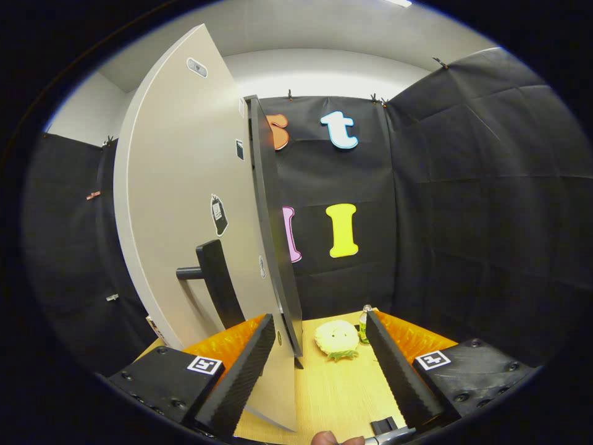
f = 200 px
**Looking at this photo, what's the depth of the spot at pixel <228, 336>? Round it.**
11 cm.

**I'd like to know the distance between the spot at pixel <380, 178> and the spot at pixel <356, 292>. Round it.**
72 cm.

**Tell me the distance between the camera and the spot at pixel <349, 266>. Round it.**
101 cm.

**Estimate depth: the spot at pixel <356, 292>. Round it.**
102 cm.

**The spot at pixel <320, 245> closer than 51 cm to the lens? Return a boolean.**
False

